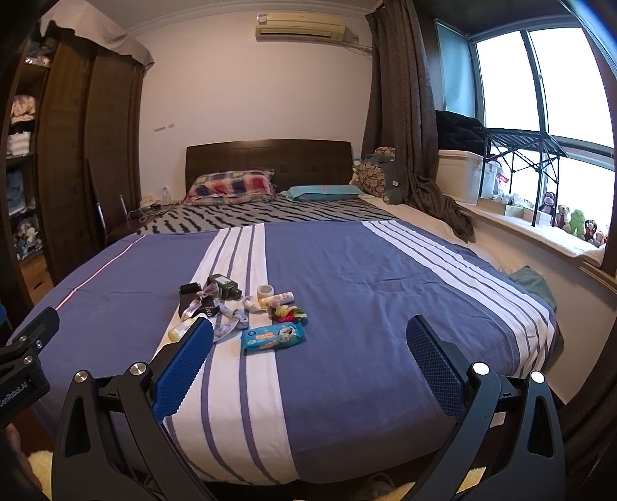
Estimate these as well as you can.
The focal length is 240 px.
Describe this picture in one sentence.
Two black gripper arms with blue pads reach toward a pile of small items on a large bed in a bedroom with a wardrobe, an air conditioner and a bright window.
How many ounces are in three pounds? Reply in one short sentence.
There are 48 ounces in three pounds.
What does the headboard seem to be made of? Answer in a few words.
Dark brown wood.
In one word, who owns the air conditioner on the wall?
Unknown
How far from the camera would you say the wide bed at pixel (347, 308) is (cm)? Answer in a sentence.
It's 44.0 cm away.
